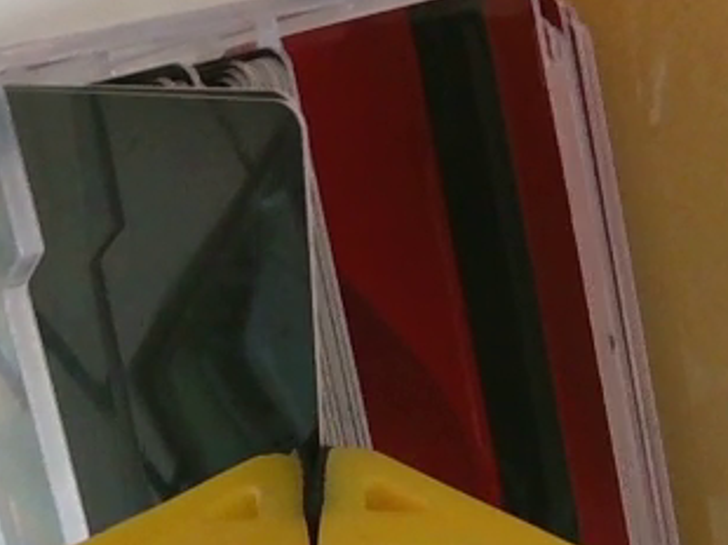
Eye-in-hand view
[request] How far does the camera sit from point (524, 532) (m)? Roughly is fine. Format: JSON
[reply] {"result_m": 0.08}
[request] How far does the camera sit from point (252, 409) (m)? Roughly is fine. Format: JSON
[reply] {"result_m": 0.10}
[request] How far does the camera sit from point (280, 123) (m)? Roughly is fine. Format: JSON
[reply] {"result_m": 0.10}
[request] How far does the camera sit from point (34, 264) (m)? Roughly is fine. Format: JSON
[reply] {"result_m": 0.11}
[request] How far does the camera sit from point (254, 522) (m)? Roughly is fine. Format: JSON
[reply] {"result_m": 0.08}
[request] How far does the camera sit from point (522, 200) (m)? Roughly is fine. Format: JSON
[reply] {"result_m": 0.12}
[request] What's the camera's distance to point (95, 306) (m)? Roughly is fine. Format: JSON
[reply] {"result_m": 0.11}
